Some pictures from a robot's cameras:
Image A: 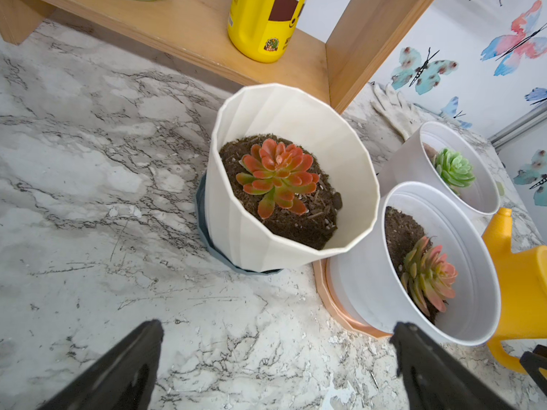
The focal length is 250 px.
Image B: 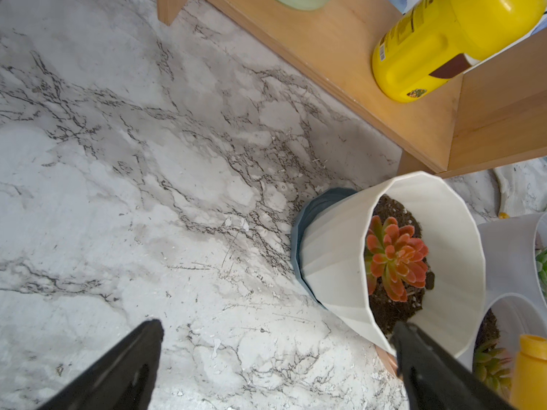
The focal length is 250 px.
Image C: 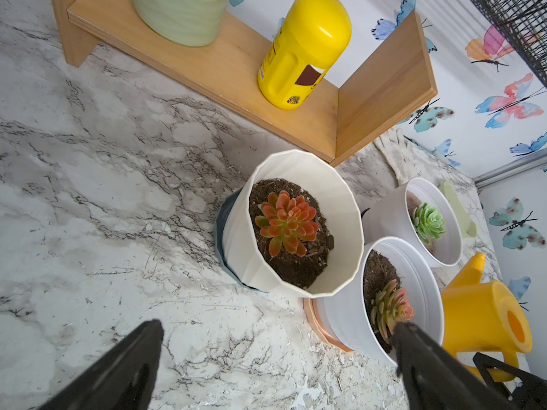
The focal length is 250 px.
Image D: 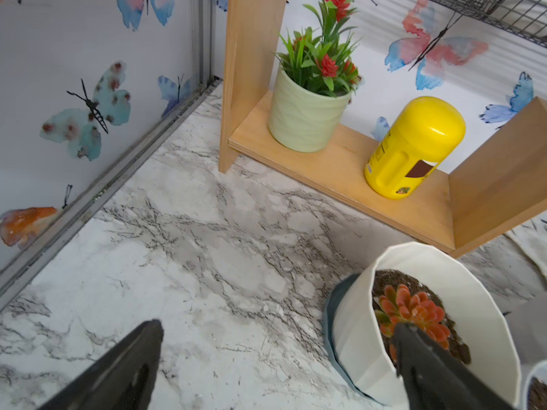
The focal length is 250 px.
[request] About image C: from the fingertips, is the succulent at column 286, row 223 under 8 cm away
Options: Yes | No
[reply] No
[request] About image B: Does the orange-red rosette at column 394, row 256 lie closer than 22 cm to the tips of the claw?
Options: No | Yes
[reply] Yes
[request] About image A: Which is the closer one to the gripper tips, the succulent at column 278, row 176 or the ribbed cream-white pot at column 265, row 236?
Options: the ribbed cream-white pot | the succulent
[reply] the ribbed cream-white pot
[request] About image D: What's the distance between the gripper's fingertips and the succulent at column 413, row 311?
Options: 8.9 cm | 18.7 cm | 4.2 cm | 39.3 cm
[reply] 18.7 cm
